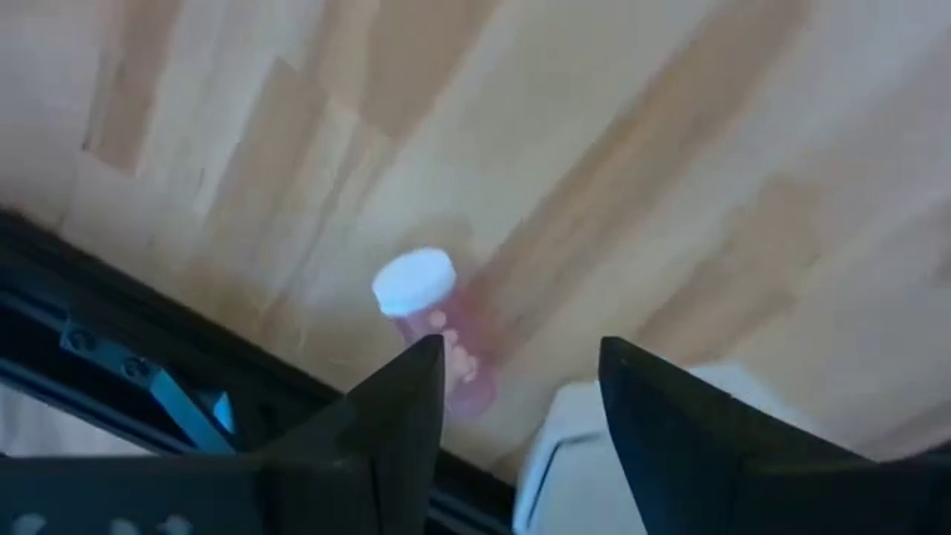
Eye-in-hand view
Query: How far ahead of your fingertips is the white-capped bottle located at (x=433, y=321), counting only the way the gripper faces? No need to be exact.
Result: 3 in
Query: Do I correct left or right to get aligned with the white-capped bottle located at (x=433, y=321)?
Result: left
